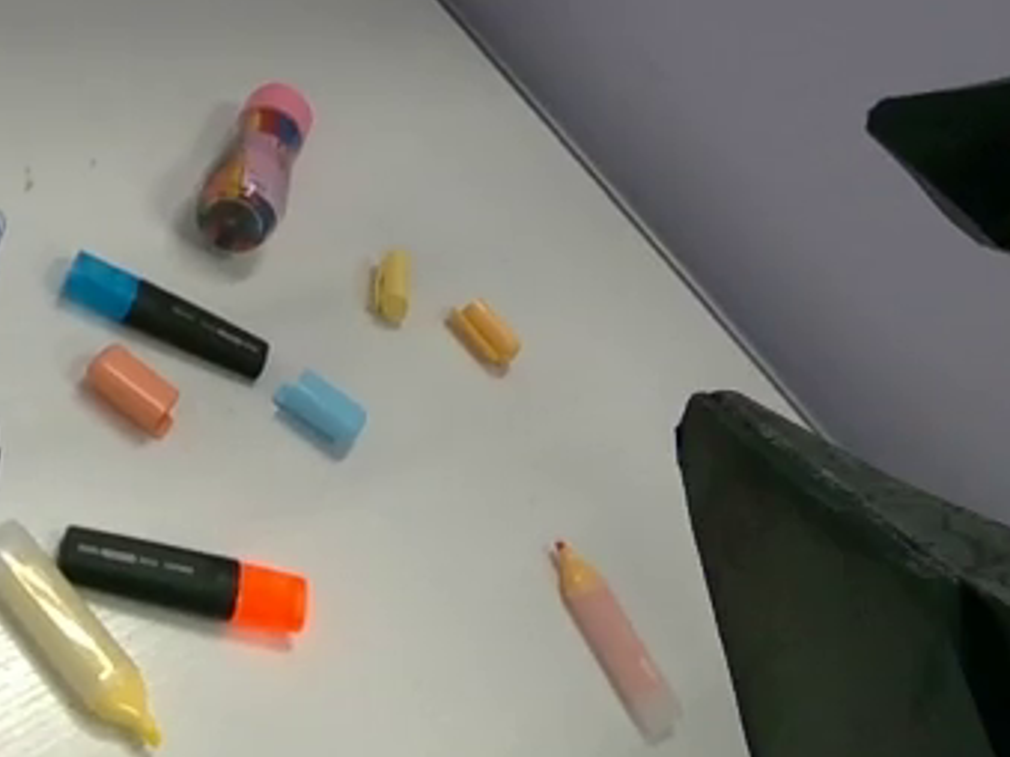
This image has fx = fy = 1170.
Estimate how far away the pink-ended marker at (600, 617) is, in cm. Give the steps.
Actual span ≈ 10.7 cm
Endpoints: (556, 543), (670, 735)
Apparent span = √((670 - 556)² + (735 - 543)²) = 223 px
Depth = focal length × actual span / apparent span = 1170 × 10.7 / 223 = 56.1 cm
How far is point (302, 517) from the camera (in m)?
0.543
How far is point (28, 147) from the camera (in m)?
0.610
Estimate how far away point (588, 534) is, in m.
0.633
